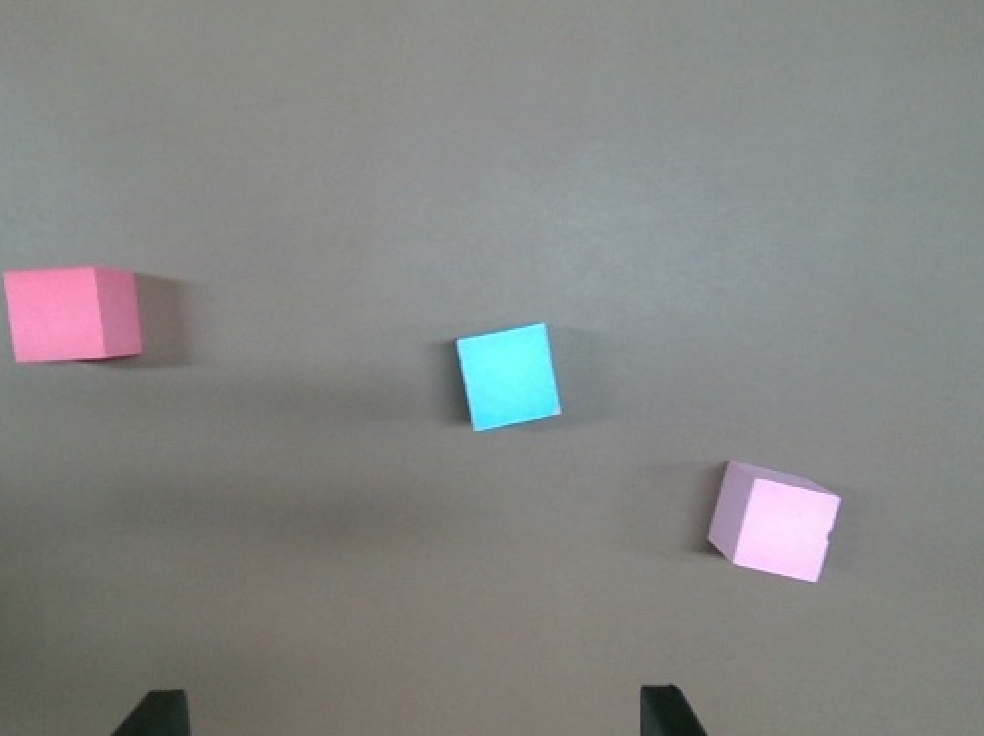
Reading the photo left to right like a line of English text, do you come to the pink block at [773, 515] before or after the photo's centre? After.
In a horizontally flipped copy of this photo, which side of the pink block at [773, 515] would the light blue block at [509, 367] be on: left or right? Right.
